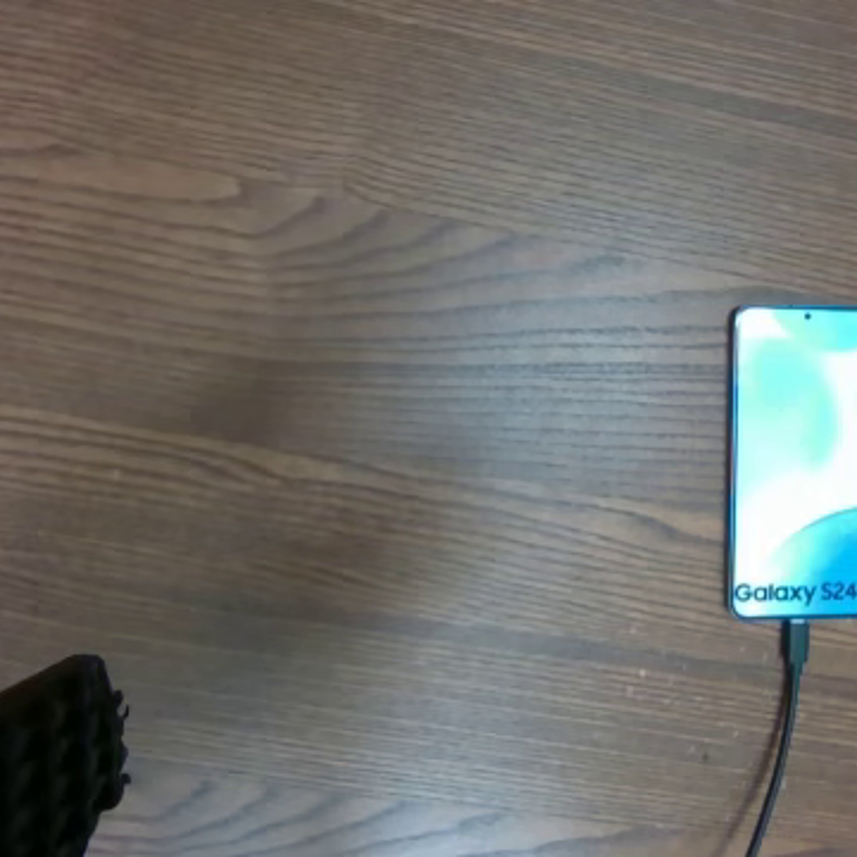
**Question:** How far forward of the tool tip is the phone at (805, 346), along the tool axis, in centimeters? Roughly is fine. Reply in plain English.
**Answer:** Looking down the gripper's axis, the fingertips are behind the phone at (805, 346) by 29 cm.

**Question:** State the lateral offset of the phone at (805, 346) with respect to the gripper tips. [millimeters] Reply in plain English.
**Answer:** The left/right gap between the gripper fingers and the phone at (805, 346) measures 154 mm to the right.

